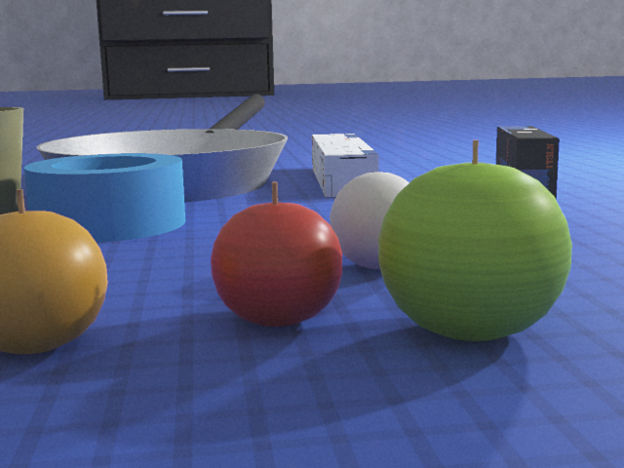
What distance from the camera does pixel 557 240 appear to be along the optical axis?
0.310 meters

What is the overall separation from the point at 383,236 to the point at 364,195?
0.325ft

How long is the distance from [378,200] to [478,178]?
0.115m

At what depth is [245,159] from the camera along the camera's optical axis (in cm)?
68.3

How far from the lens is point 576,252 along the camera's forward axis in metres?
0.484

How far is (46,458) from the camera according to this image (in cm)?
24.5

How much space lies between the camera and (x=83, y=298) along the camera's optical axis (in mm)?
320

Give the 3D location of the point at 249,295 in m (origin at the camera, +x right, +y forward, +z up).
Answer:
(-0.027, 0.337, -0.027)

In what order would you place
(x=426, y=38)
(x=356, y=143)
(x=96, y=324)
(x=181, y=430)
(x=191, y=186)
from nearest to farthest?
1. (x=181, y=430)
2. (x=96, y=324)
3. (x=191, y=186)
4. (x=356, y=143)
5. (x=426, y=38)

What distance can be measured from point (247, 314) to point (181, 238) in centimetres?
20.9

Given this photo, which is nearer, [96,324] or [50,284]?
[50,284]

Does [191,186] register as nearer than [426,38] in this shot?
Yes

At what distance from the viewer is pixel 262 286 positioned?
333mm

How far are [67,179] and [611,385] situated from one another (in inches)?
14.84

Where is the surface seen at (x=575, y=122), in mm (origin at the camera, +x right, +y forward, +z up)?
(463, 1356, 196)

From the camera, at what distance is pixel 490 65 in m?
3.602

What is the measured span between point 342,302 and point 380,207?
2.43 inches

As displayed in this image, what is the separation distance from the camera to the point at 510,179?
12.40 inches

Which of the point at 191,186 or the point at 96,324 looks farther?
the point at 191,186

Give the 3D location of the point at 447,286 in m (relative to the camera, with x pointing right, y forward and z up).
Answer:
(0.053, 0.305, -0.021)

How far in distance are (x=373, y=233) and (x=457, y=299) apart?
123 millimetres

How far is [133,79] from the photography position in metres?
2.417

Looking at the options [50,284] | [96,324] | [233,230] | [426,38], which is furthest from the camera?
[426,38]
